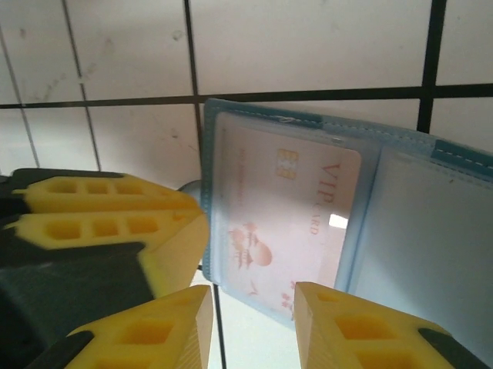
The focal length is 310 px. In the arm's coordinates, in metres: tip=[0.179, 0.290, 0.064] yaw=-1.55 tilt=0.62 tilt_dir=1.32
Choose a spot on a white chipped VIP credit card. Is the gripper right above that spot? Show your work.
White chipped VIP credit card: at (288, 188)
Spot straight below the gripper: (308, 245)
Offset right in the picture: about -0.009 m
Offset up in the picture: about 0.023 m
Picture right, in the arm's axes = (cos(yaw), sin(yaw)) = (cos(-1.55), sin(-1.55)) = (0.021, -1.000)
Picture up, in the arm's axes = (-sin(yaw), cos(yaw)) = (1.000, 0.021)
Move = offset right * picture right + offset up * picture up = -0.009 * (0.021, -1.000) + 0.023 * (1.000, 0.021) = (0.023, 0.009) m
Target = tip + move = (0.179, 0.290) + (0.023, 0.009) = (0.202, 0.299) m
Distance to move = sqrt(0.023^2 + 0.009^2) = 0.025 m
Lined up (within 0.02 m)? 0.025 >= 0.02, so no
